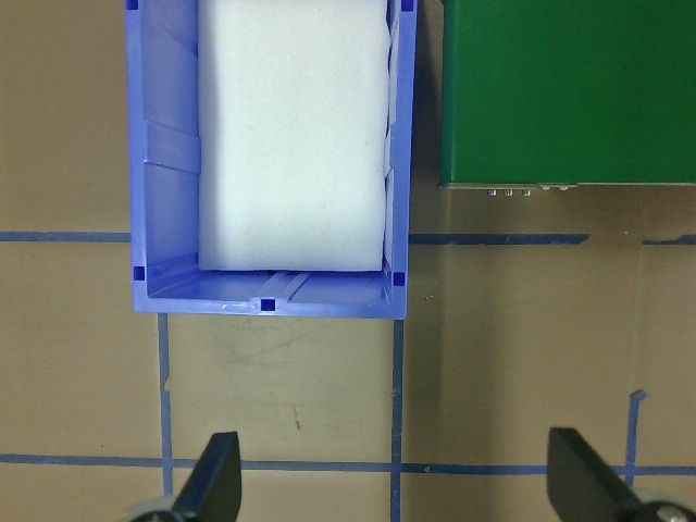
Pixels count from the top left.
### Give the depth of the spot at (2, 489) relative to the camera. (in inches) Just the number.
21.5

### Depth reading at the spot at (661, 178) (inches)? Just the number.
16.0

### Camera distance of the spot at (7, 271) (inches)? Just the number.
20.4

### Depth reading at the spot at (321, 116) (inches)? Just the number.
17.7

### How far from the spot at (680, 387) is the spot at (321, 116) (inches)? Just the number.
17.3

